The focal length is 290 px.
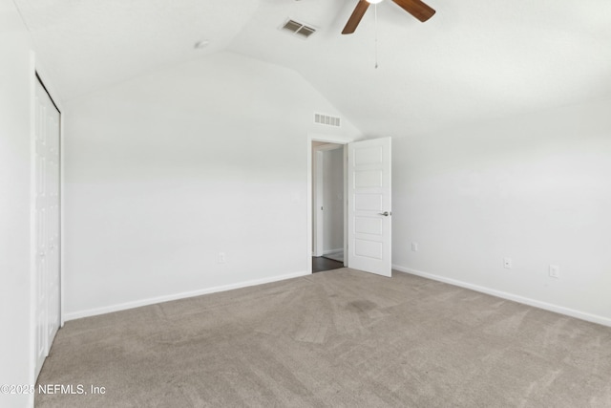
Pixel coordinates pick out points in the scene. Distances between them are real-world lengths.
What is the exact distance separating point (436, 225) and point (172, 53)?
12.5 ft

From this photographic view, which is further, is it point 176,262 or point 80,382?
point 176,262

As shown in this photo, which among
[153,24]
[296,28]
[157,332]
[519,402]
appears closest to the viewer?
[519,402]

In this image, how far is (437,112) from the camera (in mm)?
3750

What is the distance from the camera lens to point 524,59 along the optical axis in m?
2.62

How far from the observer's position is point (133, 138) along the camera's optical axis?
3.11 metres

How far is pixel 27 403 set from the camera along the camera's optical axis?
60.8 inches

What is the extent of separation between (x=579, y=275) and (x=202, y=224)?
4021mm

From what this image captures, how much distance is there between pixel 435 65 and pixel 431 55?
0.14 m

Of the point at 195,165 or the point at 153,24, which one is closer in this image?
the point at 153,24

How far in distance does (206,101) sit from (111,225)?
1.75m

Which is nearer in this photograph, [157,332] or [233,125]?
[157,332]

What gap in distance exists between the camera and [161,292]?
3285 mm

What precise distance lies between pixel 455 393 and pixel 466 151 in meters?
2.92

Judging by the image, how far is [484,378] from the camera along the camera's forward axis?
76.5 inches

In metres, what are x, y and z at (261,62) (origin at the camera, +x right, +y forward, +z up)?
(-0.60, 3.92, 1.90)

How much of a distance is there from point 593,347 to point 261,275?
334cm

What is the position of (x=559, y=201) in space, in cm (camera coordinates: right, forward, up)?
(261, 300, 3)

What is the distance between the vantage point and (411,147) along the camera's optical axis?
14.5 feet

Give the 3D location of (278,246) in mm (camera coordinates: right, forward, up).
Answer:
(-383, 4113, -591)

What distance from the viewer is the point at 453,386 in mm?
1865

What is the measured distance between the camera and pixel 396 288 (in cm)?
378

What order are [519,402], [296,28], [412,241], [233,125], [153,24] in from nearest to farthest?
[519,402]
[153,24]
[296,28]
[233,125]
[412,241]
